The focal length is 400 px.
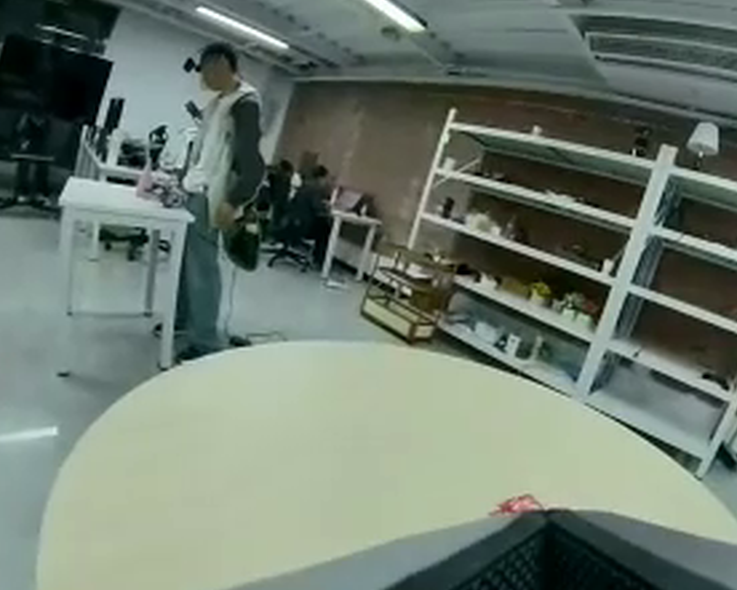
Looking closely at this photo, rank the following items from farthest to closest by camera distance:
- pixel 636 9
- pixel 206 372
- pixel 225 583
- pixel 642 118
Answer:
pixel 642 118 > pixel 636 9 > pixel 206 372 > pixel 225 583

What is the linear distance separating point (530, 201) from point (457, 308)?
1.298m

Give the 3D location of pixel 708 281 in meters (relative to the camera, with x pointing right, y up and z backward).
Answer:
(2.460, 0.157, -2.258)

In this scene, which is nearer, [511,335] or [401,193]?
[511,335]

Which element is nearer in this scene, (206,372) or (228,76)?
(206,372)

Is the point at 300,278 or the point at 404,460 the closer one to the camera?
the point at 404,460

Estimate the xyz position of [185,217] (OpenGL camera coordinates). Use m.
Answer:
(-0.866, 0.359, -1.998)

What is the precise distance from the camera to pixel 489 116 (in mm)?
4104

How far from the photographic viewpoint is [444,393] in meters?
0.805

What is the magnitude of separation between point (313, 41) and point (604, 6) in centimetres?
432.0

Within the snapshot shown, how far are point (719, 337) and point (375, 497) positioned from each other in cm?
301.6

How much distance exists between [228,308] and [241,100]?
1591 mm

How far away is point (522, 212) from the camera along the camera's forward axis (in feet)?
11.858

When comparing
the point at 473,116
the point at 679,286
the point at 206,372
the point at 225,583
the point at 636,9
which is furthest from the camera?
the point at 473,116

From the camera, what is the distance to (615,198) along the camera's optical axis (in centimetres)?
294.1

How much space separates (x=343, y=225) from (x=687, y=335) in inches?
180.47

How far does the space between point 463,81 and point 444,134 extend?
49.20 inches

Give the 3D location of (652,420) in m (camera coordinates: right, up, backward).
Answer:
(2.010, -0.931, -2.331)

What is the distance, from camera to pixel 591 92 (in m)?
3.143

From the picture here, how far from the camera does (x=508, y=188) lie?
3.084 m

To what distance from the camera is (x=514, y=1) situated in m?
2.814

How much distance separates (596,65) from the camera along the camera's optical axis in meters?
2.602

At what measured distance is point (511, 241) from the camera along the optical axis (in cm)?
312.8
